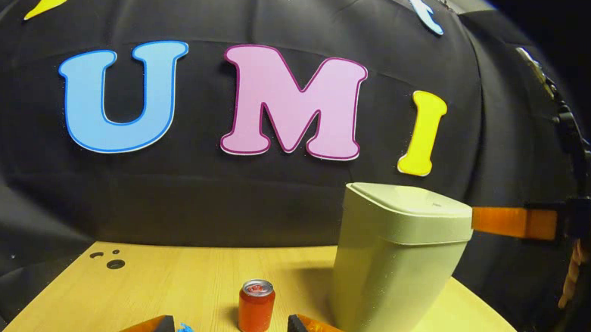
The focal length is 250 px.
A string stretched from the spot at (428, 256) to the spot at (259, 208) would measure 17.7 inches.
The segment joining the red pop can at (256, 306) and the pale green bin at (393, 257) has a length of 8.9 inches.
Seen from the camera, the red pop can at (256, 306) lies at a depth of 12.5 inches.
The pale green bin at (393, 257) appears at a camera distance of 11.0 inches.
The spot at (116, 222) sits deeper in the scene than the spot at (428, 256), by 9.5 inches.
